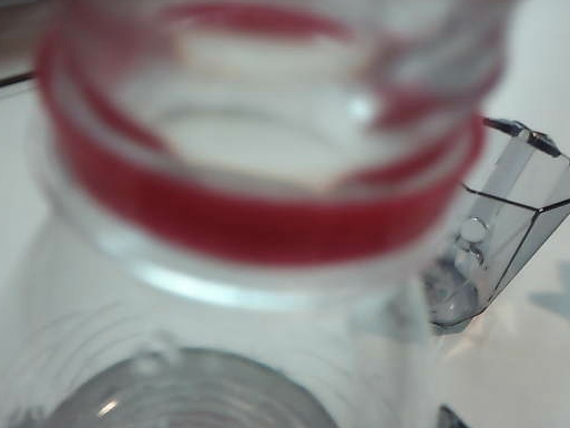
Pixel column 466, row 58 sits 61.0 cm from the camera.
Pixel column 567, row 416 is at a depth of 26.3 cm.
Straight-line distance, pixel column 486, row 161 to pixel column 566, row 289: 11.8 cm.
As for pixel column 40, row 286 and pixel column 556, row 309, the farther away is pixel column 556, row 309.
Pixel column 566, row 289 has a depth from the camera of 33.7 cm.
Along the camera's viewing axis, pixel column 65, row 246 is 29.4 cm out.
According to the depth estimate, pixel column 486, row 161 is 29.1 cm from the camera.
